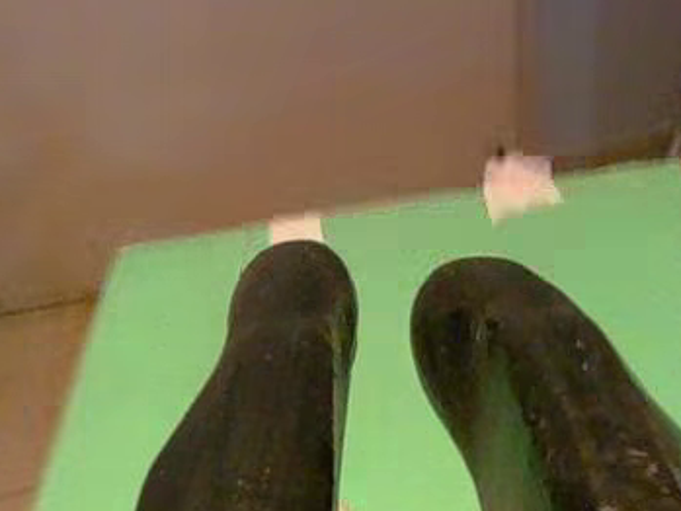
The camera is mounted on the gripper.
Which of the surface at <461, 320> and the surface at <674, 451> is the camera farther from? the surface at <461, 320>
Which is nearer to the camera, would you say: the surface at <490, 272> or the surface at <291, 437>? the surface at <291, 437>
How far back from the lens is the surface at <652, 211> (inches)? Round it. 17 inches
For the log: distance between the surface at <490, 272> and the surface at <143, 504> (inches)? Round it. 2 inches
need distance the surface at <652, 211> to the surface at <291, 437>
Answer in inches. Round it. 17 inches
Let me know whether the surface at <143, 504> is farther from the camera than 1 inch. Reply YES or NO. YES
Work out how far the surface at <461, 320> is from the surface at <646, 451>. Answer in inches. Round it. 1 inch
